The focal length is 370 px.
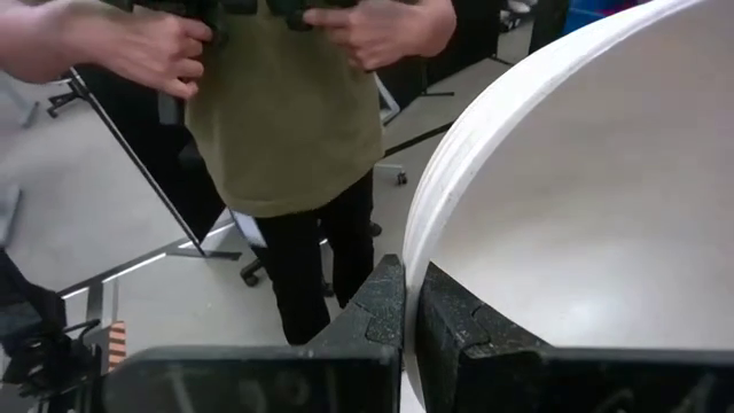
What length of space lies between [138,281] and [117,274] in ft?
0.424

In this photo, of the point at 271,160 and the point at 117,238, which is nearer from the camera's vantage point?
the point at 271,160

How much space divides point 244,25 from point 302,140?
18.9 cm

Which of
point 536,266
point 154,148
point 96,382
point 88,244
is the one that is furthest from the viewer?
point 88,244

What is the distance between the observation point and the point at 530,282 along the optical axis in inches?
5.80

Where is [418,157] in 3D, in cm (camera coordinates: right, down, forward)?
(29.9, -31.6, 233.2)

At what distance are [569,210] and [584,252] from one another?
2.1cm

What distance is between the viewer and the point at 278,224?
0.771 m

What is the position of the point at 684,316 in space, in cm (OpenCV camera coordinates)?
(12.5, 4.3, 14.6)

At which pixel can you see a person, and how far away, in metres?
(287,103), 0.568 metres

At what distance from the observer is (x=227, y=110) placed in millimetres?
555

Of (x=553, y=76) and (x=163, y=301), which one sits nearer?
(x=553, y=76)

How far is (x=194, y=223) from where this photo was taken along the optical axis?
6.031ft

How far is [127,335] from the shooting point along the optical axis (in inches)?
62.56

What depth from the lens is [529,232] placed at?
5.66 inches

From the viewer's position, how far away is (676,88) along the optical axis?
0.117 meters

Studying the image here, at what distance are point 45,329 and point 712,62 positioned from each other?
2.076ft

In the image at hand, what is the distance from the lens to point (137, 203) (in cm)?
207.5
